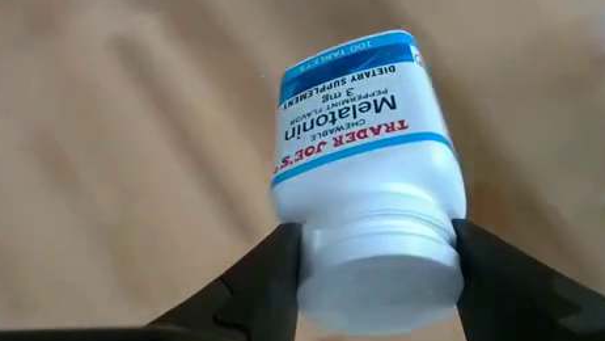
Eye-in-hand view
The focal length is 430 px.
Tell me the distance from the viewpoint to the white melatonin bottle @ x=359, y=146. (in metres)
0.100m

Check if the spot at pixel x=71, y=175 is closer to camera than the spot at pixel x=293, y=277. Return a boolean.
False

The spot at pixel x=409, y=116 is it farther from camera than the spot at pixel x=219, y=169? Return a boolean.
False

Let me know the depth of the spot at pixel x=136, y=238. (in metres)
0.337m

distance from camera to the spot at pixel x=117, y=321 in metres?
0.344m

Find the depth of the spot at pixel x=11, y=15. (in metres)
0.363m

